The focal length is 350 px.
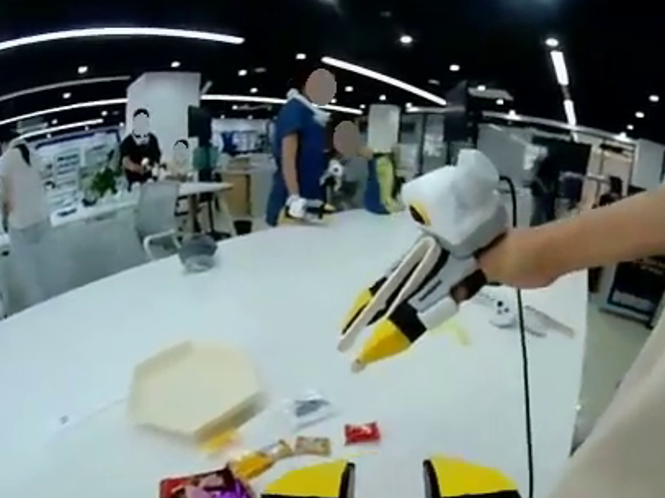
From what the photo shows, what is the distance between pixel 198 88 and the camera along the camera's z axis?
5.155 m

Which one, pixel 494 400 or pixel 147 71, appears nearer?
pixel 494 400

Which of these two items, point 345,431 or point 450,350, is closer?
point 345,431

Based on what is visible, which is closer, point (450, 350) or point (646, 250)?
point (646, 250)

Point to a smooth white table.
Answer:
[48, 433]

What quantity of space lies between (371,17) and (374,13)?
105 millimetres

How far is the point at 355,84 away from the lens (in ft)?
18.855

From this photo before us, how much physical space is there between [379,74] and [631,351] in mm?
5446

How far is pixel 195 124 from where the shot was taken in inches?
140.62

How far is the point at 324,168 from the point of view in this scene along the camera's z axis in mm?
1655

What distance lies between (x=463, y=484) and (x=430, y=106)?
6.490 meters

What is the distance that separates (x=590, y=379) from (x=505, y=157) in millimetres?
4592

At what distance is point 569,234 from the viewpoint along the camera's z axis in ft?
0.862

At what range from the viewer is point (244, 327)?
0.656 m

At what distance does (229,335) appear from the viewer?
62.6 cm

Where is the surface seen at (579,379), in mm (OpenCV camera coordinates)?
(429, 219, 463)

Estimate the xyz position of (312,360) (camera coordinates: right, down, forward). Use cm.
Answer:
(-3.5, 18.2, 55.3)

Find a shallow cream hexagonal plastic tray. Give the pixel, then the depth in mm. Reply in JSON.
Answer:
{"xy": [191, 386], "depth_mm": 468}

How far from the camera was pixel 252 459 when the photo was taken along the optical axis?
334 mm
